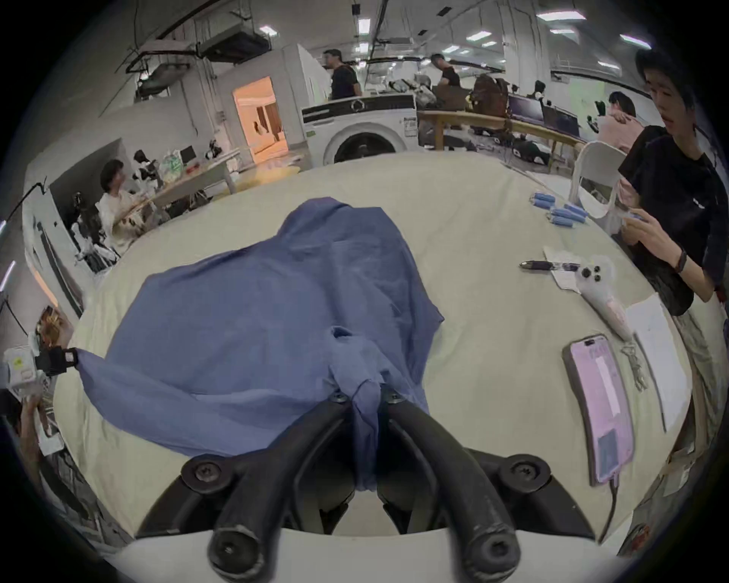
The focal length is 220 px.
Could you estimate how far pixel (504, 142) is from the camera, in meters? Its depth is about 3.210 meters.
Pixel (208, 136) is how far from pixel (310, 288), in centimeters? About 637.0 centimeters, straight-line.
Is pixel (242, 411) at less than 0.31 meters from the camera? yes
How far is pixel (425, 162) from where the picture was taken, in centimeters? Pixel (425, 162) sits about 62.7 centimeters away.
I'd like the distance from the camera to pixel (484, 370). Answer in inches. Roughly 6.7 inches.
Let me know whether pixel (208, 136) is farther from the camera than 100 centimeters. yes
